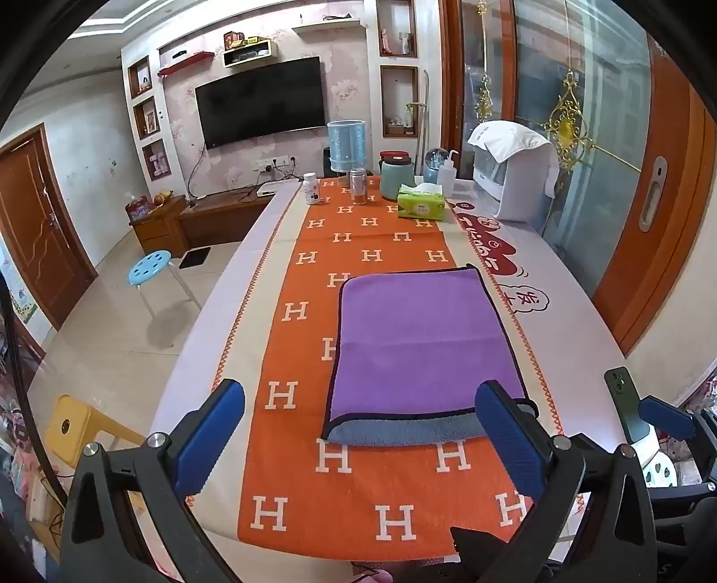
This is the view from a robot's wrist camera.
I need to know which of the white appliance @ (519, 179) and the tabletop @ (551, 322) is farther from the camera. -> The white appliance
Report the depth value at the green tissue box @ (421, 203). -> 28.2 in
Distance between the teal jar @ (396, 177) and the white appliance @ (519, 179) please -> 14.9 in
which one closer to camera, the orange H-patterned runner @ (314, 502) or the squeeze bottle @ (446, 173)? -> The orange H-patterned runner
